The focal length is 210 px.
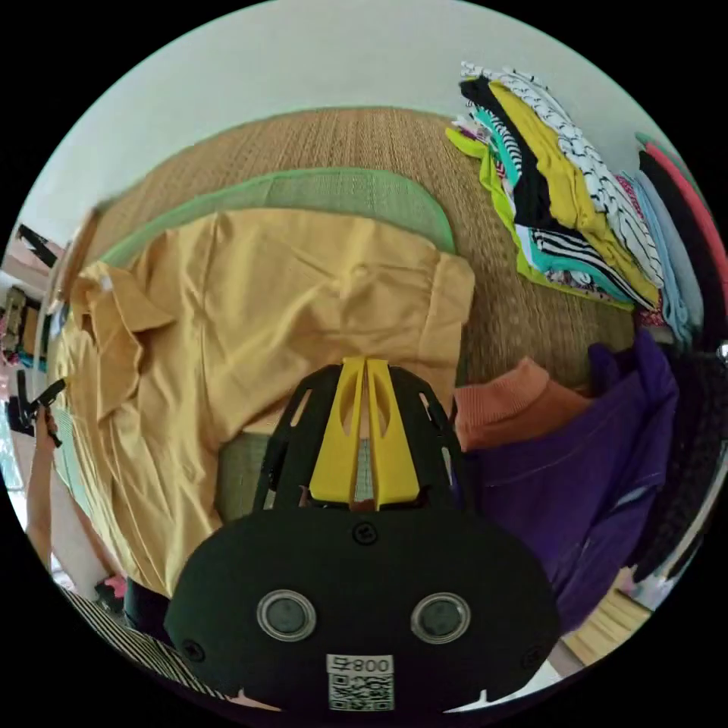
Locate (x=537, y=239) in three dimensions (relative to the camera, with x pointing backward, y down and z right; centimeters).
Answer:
(-14.3, -12.7, 16.6)

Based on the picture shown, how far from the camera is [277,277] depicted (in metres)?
0.199

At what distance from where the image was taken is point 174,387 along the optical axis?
18.8cm

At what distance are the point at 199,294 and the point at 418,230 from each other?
10.44 inches

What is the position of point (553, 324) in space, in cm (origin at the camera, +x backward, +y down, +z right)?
(-20.9, -5.9, 24.3)

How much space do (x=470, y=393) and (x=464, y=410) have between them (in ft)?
0.048

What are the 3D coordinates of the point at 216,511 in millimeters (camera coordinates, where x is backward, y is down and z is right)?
(-189, 175, -186)

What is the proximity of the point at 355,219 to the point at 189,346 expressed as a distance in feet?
0.773

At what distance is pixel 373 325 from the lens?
193 mm

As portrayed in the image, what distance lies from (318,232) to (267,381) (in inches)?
6.61

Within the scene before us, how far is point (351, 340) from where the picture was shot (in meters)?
0.194

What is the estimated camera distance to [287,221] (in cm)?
20.3

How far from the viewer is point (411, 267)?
0.194 m

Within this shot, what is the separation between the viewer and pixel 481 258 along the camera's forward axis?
215 mm

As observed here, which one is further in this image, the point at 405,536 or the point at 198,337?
the point at 198,337

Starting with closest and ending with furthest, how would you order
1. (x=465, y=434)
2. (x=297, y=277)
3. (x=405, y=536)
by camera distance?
(x=405, y=536), (x=465, y=434), (x=297, y=277)

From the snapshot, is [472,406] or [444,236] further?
[444,236]

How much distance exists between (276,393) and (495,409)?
0.185 m

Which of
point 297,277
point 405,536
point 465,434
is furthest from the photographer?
point 297,277

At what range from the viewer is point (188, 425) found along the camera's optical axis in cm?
18.2

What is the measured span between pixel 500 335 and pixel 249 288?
275 mm

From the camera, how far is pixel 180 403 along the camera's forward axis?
0.611 ft
